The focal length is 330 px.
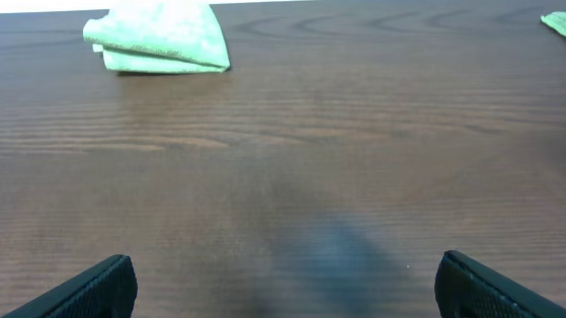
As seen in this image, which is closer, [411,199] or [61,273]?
[61,273]

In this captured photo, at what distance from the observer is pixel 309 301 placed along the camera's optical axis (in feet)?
0.721

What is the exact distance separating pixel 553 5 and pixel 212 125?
59.4 cm

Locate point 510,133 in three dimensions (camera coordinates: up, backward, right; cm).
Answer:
(2.6, -32.7, 22.8)

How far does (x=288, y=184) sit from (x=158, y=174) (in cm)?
11.8

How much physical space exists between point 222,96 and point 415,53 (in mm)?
264

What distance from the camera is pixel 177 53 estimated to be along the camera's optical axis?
38.5 centimetres

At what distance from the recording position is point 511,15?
513mm

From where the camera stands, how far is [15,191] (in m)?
0.286

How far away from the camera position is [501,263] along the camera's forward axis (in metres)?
0.235

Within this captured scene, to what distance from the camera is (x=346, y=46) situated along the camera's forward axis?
1.489ft

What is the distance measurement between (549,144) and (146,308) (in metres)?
0.379

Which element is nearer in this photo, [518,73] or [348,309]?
[348,309]

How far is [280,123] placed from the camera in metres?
0.344

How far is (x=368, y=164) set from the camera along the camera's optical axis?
0.992ft

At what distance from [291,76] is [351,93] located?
0.079m

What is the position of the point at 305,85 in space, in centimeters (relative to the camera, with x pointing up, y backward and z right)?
(8.7, -39.0, 2.6)

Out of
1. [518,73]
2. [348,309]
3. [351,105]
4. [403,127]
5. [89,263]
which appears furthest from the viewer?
[518,73]

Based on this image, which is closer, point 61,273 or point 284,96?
point 61,273

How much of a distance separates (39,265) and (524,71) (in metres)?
0.539

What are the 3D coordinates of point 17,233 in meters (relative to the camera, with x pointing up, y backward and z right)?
(-0.059, -0.257, -0.210)

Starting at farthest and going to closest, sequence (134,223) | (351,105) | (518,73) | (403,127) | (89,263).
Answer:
(518,73), (351,105), (403,127), (134,223), (89,263)

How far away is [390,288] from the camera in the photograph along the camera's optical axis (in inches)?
8.85
